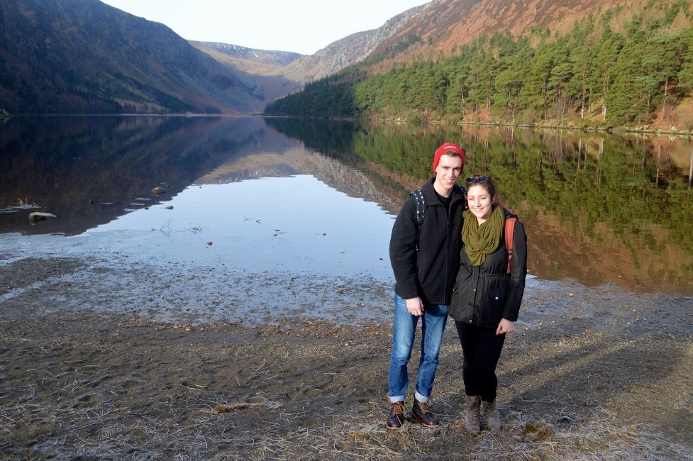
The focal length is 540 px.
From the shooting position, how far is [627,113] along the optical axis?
74.2m

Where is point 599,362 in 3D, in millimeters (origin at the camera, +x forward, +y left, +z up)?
(7809, -3668, -1922)

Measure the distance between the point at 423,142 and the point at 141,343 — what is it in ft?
176

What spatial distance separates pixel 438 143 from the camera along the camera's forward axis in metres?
57.1

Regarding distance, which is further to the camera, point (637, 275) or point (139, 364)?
point (637, 275)

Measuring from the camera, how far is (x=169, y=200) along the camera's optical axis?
25.9 m

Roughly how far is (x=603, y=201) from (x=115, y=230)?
785 inches

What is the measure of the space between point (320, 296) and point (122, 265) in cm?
546

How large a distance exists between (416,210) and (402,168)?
32.7 metres

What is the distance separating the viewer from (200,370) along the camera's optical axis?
7.38 metres

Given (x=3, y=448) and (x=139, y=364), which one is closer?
(x=3, y=448)

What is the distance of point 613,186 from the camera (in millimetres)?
27625

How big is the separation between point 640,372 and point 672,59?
78.8 m

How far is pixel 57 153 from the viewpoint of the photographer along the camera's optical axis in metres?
44.6

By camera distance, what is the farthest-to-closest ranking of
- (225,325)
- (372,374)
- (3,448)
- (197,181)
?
(197,181) → (225,325) → (372,374) → (3,448)

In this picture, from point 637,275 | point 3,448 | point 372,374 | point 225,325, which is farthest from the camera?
point 637,275

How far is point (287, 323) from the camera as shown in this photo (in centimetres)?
988

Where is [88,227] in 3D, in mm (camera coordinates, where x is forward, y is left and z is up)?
(18438, 8856, 109)

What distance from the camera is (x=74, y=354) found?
7.81 m

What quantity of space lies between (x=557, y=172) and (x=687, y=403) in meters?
28.5

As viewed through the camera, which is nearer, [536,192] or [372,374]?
[372,374]

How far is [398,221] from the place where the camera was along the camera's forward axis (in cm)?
534

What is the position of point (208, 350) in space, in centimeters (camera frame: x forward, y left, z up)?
(826, 211, -184)
